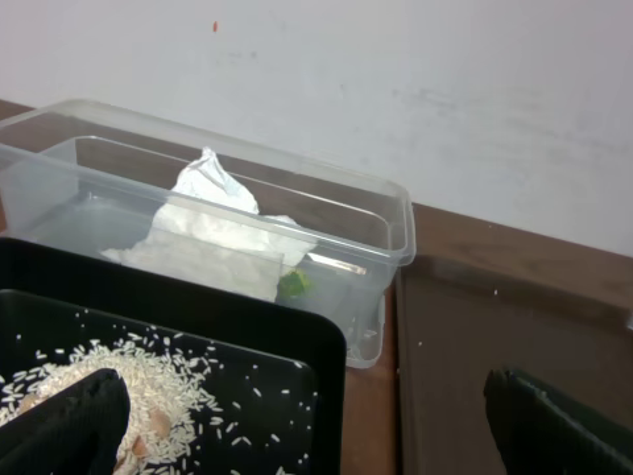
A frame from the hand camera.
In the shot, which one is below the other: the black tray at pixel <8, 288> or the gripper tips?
The gripper tips.
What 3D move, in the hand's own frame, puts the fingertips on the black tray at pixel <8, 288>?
Left: 8.7 inches, down: 4.0 inches and forward: 7.8 inches.
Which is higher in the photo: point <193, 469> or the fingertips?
The fingertips.
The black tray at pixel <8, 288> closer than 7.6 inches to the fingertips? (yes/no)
No.
